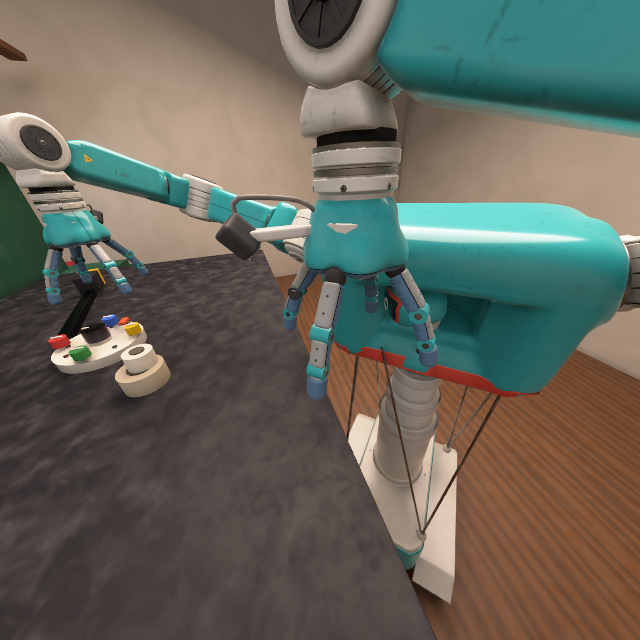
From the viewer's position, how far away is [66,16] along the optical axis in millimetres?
1765

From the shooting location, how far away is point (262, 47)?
215.2 centimetres

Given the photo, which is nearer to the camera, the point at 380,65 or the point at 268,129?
the point at 380,65

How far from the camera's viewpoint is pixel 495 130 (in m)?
1.923

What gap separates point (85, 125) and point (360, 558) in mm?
3383

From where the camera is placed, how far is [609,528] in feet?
2.827

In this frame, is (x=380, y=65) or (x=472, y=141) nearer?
(x=380, y=65)

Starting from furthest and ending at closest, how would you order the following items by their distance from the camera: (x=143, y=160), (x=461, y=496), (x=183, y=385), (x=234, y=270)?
(x=143, y=160), (x=234, y=270), (x=461, y=496), (x=183, y=385)

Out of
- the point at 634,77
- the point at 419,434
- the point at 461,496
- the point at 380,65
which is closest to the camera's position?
the point at 634,77

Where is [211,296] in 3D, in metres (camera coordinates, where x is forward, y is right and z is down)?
(0.984, -0.453, -0.098)

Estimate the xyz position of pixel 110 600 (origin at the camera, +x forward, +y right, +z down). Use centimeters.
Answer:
(27.1, -24.1, 32.3)

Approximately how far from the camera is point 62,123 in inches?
79.02

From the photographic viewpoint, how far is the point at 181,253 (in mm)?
2750

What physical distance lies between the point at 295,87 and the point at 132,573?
10.988 ft

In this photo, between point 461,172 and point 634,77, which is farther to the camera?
point 461,172

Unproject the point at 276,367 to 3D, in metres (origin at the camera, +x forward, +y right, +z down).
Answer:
(0.594, -0.110, 0.120)

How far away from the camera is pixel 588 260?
0.914 feet

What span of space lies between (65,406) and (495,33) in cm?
81.5

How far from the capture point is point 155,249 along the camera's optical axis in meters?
2.652

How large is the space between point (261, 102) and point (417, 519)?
10.825 feet

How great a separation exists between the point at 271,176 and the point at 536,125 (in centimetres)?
231.6

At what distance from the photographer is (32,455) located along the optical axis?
425 mm

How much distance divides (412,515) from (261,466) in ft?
2.055
